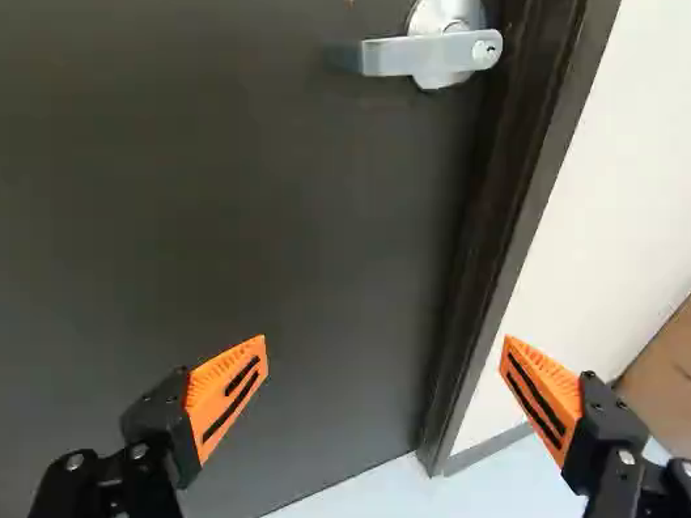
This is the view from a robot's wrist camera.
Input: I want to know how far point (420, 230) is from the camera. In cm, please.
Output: 40.5 cm
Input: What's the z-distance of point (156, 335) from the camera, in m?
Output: 0.368 m
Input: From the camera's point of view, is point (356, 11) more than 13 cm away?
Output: yes
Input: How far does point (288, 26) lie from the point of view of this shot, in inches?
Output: 10.0 in
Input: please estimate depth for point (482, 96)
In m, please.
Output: 0.328 m
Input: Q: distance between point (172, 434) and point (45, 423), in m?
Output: 0.429 m
